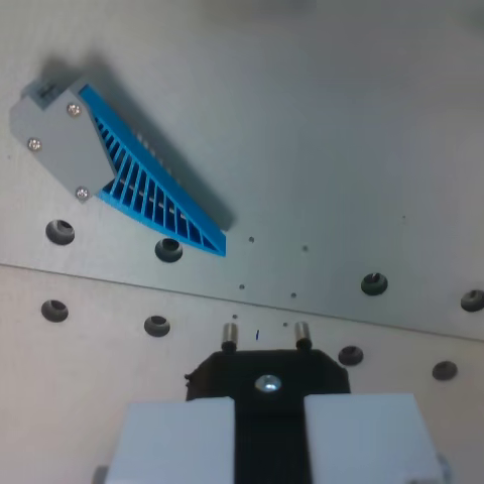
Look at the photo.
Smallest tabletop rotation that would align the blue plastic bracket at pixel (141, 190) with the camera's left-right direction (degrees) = 51 degrees
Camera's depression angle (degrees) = 64 degrees
